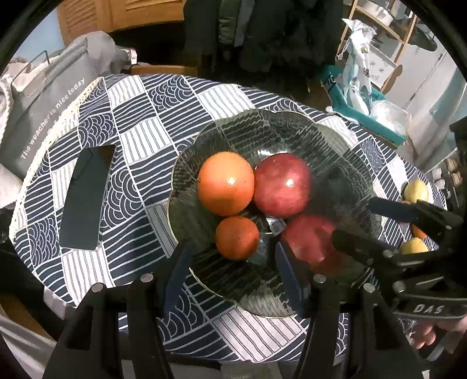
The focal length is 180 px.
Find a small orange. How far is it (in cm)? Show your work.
Location: (236, 237)
Endpoints: (237, 215), (237, 260)
Span in the image = 260 - 215 = 45 px
Actual span ≈ 4.2 cm
Distance = focal length · actual span / span in the image = 180 · 4.2 / 45 = 16.8 cm
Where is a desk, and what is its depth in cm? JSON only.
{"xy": [140, 163], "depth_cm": 22.1}
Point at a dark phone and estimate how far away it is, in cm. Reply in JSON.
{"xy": [88, 198], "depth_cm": 18.2}
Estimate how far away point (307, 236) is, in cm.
14.3
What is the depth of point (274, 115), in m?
0.23
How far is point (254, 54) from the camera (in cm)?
36.5
